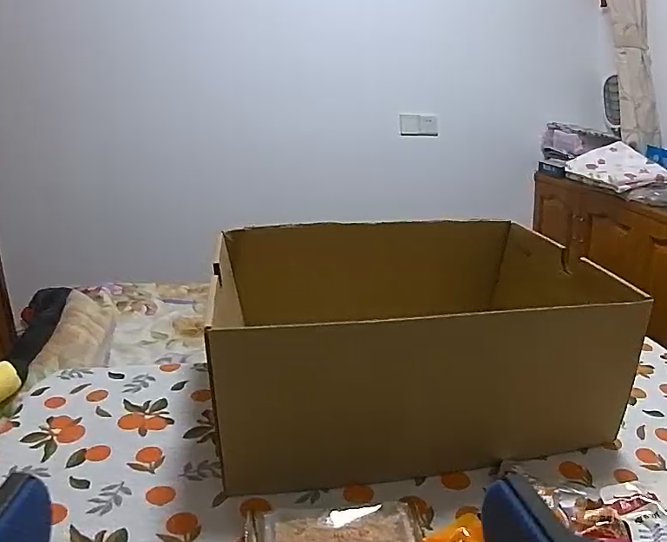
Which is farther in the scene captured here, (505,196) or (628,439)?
(505,196)

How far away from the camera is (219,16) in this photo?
6.460ft

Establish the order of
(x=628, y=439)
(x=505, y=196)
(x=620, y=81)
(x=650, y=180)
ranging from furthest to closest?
(x=505, y=196) > (x=620, y=81) > (x=650, y=180) > (x=628, y=439)

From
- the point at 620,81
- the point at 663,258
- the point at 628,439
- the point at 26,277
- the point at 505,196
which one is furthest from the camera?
the point at 505,196

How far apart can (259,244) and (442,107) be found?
1.956 m

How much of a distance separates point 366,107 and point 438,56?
406mm

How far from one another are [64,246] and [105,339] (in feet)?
4.131

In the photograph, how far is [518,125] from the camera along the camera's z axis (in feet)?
7.653

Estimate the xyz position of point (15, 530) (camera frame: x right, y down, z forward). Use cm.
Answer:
(-5.9, 4.8, 7.8)

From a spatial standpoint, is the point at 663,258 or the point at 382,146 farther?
the point at 382,146

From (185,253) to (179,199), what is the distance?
0.242 meters

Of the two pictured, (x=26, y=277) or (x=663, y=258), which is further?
(x=26, y=277)

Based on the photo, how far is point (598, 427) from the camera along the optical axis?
1.195 feet

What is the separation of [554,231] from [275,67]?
1409 millimetres

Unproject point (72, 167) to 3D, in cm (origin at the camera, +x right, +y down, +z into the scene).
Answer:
(-108.6, -46.1, 203.5)

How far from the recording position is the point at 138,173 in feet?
6.886

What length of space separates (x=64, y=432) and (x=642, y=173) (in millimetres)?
2052

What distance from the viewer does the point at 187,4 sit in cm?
193.0

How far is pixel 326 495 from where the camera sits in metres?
0.330

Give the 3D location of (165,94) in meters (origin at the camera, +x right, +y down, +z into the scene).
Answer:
(-0.667, -0.736, 2.028)

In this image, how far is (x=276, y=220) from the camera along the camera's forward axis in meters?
2.277

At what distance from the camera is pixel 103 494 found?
1.039 ft

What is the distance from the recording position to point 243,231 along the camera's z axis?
50.9 cm
